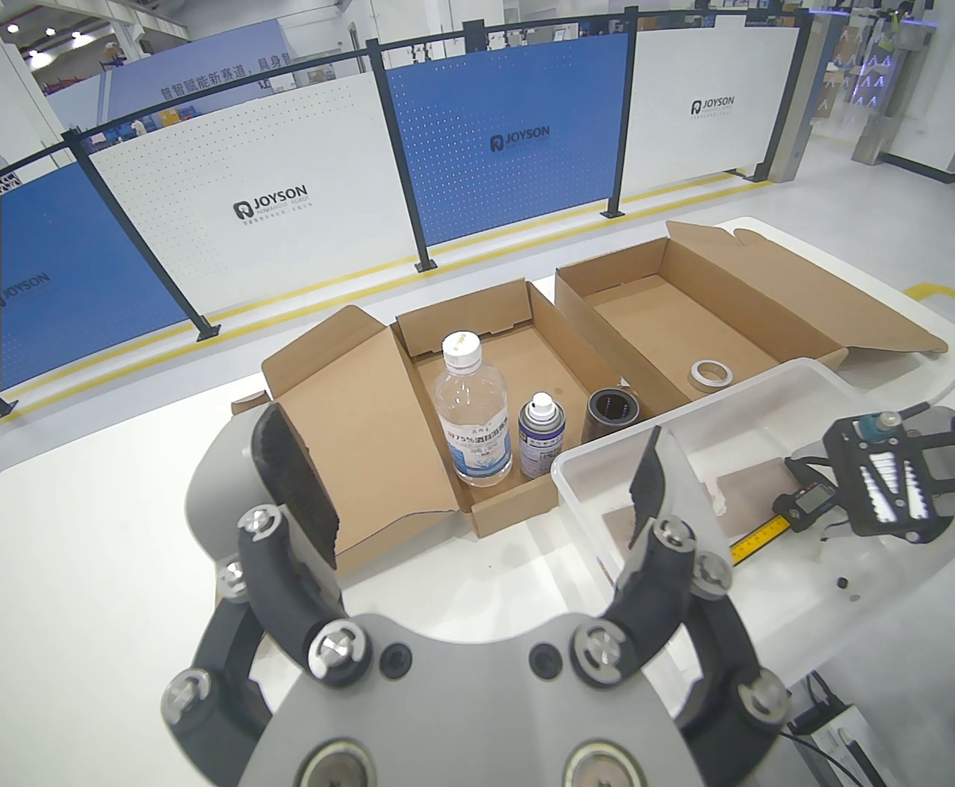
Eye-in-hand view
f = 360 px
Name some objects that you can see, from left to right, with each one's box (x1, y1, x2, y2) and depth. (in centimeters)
- open cardboard box: [263, 280, 619, 574], 46.0 cm
- clear plastic bottle: [433, 332, 513, 487], 30.3 cm
- spray can: [519, 392, 566, 479], 32.8 cm
- clear plastic bin: [551, 359, 955, 711], 29.0 cm
- open cardboard box: [555, 221, 948, 412], 48.8 cm
- black cylinder: [581, 388, 639, 444], 37.7 cm
- white tape roll: [689, 359, 733, 393], 46.5 cm
- digital tape measure: [730, 516, 790, 566], 32.2 cm

